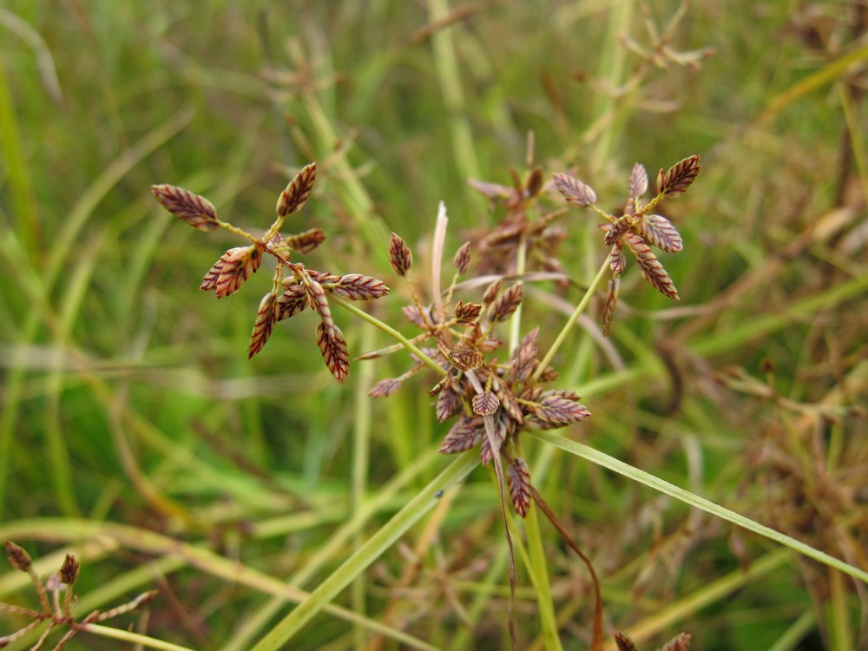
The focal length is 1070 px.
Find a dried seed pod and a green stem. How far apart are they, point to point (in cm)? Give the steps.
Dried seed pod: pixel (187, 207), depth ≈ 10.3 cm
Green stem: pixel (571, 320), depth ≈ 12.0 cm
Offset across the image ≈ 4.1 cm
Depth offset = 12.0 − 10.3 = 1.7 cm
Straight-line distance = √(offset across the image² + depth offset²) = √(4.1² + 1.7²) = 4.4 cm
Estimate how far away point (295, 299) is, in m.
0.108
